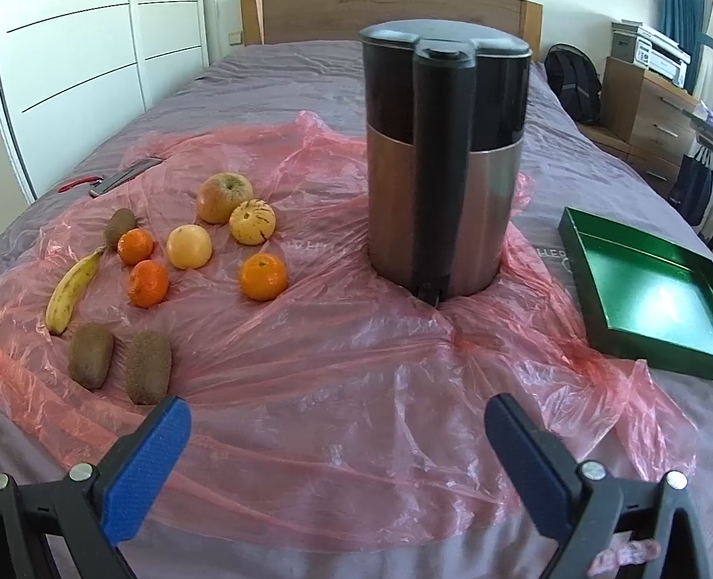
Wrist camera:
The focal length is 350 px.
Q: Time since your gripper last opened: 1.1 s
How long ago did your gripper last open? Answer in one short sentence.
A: My gripper last opened 1.1 s ago.
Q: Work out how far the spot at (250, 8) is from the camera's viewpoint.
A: 51.6 inches.
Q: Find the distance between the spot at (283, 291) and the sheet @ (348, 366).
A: 4.0 inches.
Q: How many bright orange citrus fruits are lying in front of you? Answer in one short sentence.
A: There are three orange citrus fruits.
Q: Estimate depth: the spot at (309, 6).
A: 51.4 inches.
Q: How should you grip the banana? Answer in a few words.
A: Gently, around its middle, without squeezing.
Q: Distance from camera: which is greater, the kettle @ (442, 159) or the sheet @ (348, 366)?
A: The sheet.
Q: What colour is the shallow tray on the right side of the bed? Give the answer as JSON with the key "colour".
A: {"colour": "green"}
